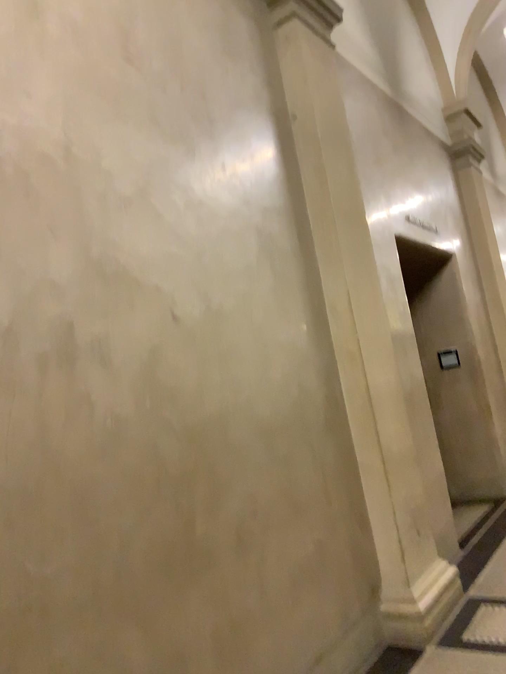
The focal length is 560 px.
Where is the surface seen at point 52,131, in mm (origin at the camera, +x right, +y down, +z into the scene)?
(-738, -735, 2076)

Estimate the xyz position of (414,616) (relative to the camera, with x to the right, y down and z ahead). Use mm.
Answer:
(932, 1650, 3223)

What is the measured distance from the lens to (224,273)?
278 cm

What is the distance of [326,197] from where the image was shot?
11.9 ft

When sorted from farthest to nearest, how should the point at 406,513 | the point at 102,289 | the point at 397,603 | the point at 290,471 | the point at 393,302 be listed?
the point at 393,302 > the point at 406,513 > the point at 397,603 > the point at 290,471 > the point at 102,289

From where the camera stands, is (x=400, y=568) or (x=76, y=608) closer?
(x=76, y=608)

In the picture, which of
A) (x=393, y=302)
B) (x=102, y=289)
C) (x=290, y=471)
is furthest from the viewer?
(x=393, y=302)

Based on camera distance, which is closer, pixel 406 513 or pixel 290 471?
pixel 290 471

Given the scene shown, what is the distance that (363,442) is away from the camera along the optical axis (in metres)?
3.39

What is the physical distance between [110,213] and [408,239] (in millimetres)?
3380

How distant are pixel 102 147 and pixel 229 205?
826 millimetres

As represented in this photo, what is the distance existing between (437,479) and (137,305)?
3018 mm

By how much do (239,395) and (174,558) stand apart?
0.83 metres

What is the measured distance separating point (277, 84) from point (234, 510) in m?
2.66

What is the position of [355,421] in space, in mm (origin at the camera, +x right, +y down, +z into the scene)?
(636, 560, 3422)

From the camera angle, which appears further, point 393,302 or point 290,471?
point 393,302

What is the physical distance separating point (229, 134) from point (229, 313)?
1.05 m

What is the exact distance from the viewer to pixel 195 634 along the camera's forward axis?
214 centimetres

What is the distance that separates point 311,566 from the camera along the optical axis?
2848mm

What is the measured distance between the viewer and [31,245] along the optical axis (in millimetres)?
1900

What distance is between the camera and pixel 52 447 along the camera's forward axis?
1.82m

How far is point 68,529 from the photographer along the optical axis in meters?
1.81

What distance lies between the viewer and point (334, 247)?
355cm
